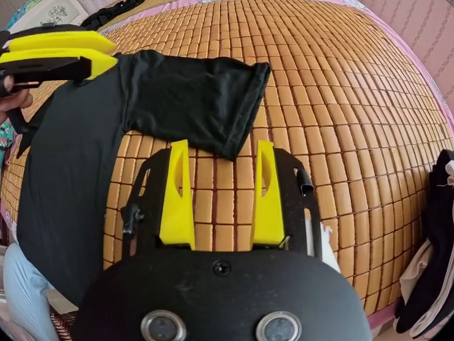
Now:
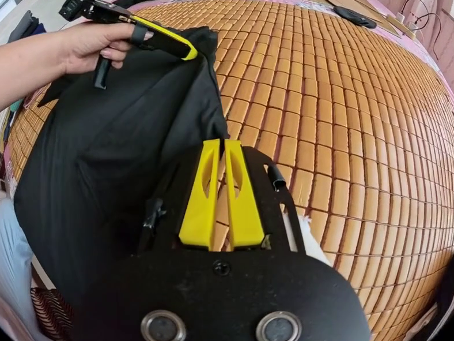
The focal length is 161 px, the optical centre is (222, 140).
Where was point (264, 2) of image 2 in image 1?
[171, 10]
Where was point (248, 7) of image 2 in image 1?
[156, 21]
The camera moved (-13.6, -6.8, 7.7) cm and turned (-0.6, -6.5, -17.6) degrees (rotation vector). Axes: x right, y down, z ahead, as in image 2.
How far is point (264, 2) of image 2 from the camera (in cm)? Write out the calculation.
Same point in image 1: (171, 10)
Lens distortion: too large to triangulate
Depth ≈ 45.9 cm
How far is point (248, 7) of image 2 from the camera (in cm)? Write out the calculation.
Same point in image 1: (156, 21)
Lens distortion: too large to triangulate
Depth ≈ 43.5 cm
